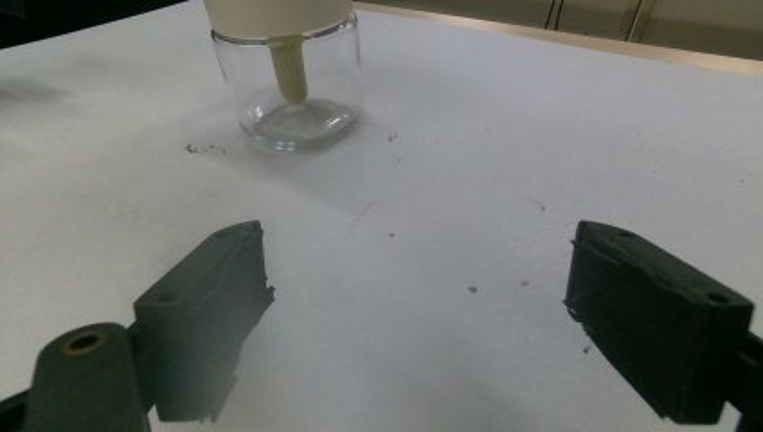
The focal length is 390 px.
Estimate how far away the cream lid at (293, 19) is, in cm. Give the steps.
Actual span ≈ 7.1 cm
Edges: (209, 19), (344, 19)
Span in pixels = 344 − 209 = 135 px
Distance = focal length × actual span / span in pixels = 390 × 7.1 / 135 = 20.5 cm
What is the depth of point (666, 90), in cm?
28.2
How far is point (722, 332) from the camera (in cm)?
6.2
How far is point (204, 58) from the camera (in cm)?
37.7
